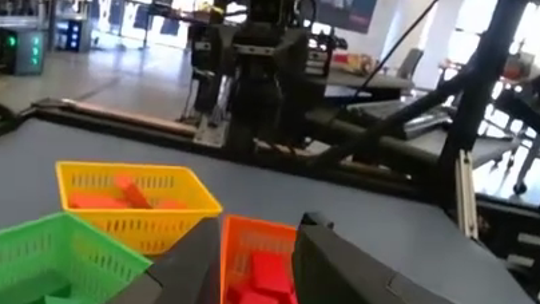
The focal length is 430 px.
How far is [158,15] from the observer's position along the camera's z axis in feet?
15.99

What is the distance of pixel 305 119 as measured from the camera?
1.02m

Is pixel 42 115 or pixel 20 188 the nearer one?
pixel 20 188

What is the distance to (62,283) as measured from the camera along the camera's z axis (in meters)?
0.33

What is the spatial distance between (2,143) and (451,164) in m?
0.73

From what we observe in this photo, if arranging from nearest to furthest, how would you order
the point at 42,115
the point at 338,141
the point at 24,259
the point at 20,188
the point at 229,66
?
the point at 24,259
the point at 20,188
the point at 229,66
the point at 42,115
the point at 338,141

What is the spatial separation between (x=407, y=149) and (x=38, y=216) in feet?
2.27

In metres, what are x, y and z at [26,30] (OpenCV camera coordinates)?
(-2.537, -1.274, 4.234)

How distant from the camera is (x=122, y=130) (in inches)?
29.15

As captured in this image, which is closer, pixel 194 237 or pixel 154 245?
pixel 194 237

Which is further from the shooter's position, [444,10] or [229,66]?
[444,10]

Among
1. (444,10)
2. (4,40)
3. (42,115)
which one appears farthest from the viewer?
(444,10)

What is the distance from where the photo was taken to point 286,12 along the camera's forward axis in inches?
23.69

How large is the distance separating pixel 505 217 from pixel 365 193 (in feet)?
0.86

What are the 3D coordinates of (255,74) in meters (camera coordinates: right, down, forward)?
(-0.021, -0.103, 0.585)

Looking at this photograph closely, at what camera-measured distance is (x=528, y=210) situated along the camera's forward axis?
85.1 centimetres

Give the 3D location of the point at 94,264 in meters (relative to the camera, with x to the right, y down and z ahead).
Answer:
(-0.143, 0.091, 0.333)

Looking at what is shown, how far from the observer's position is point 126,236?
389mm

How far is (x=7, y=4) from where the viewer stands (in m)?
4.33

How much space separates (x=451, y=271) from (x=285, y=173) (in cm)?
30.3

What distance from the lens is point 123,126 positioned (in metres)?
0.75

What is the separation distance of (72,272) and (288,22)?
43.1 centimetres
